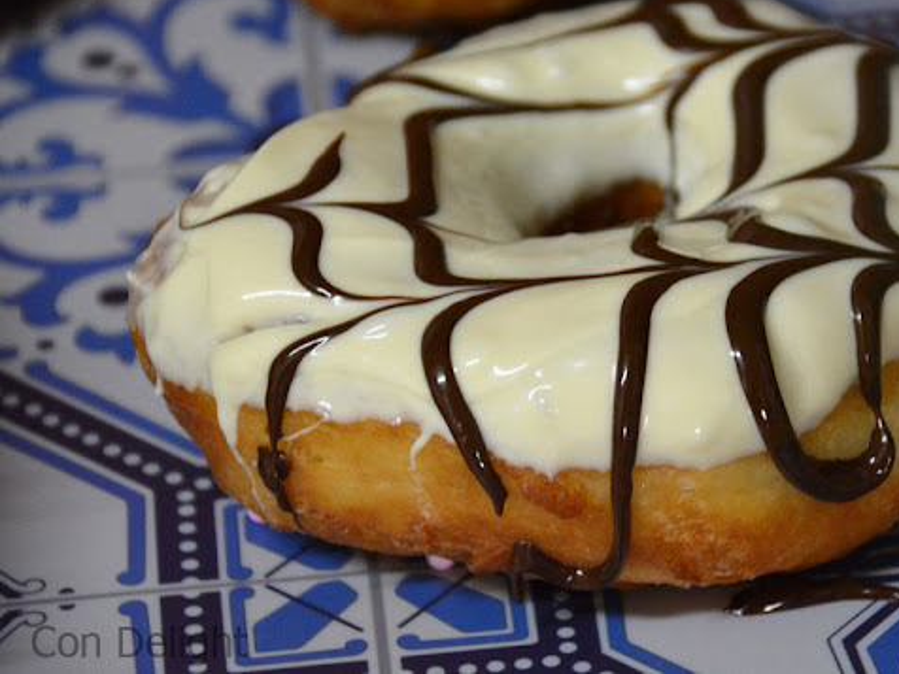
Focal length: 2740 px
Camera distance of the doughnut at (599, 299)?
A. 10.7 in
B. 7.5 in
A
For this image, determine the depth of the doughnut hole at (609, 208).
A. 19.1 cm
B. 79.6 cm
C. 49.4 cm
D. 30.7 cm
D
